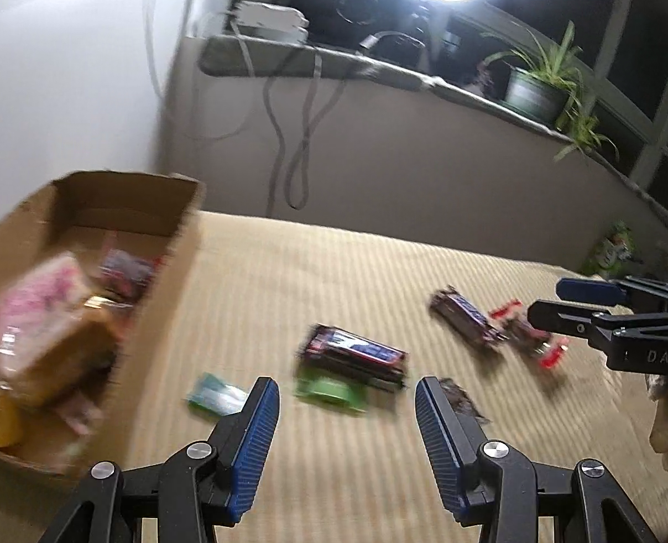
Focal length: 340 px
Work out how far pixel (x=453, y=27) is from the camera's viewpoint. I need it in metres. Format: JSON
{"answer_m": 1.062}
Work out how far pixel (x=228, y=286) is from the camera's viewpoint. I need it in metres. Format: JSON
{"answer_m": 0.273}
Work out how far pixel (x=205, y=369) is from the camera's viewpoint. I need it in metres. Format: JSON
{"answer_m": 0.206}
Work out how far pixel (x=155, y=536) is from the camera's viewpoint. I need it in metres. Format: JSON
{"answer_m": 0.114}
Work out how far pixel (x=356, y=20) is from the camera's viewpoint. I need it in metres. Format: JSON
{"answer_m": 1.556}
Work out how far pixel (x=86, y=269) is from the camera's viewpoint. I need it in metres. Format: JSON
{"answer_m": 0.240}
